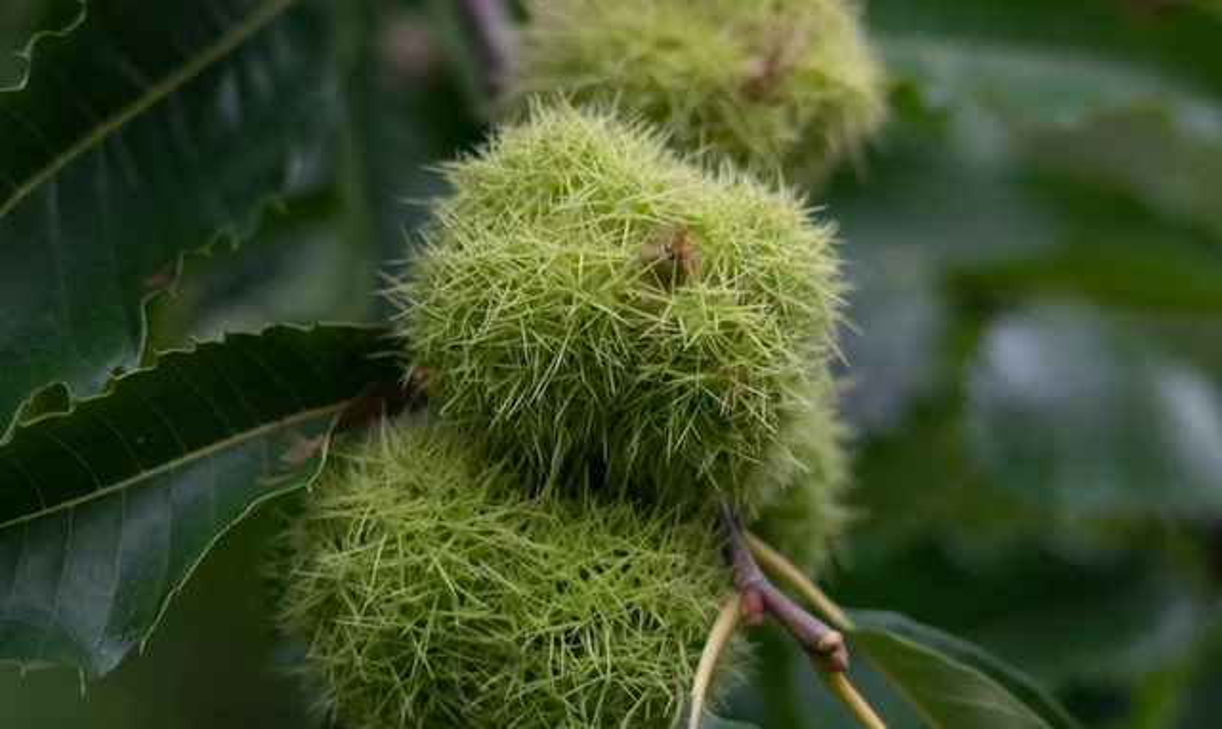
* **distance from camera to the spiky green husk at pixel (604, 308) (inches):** 9.6
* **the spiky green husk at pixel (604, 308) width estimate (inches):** 2.3
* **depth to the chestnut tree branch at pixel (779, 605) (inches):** 10.3
